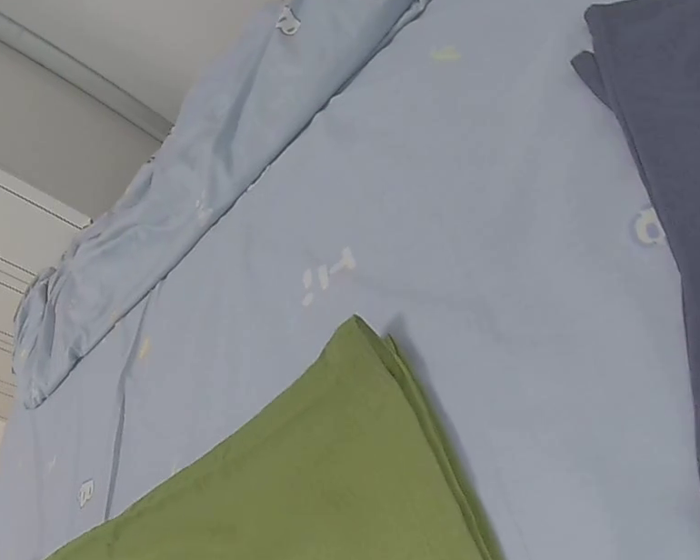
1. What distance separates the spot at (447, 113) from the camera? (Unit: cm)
Maybe 36.0 centimetres.
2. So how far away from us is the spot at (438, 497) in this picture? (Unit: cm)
That's 18.8 centimetres.
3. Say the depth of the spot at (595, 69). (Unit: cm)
It's roughly 27.4 centimetres from the lens.
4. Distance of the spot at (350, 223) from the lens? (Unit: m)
0.364 metres, roughly.
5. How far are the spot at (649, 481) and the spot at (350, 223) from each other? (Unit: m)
Straight line: 0.270 metres.
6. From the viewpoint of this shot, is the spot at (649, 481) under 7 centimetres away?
no
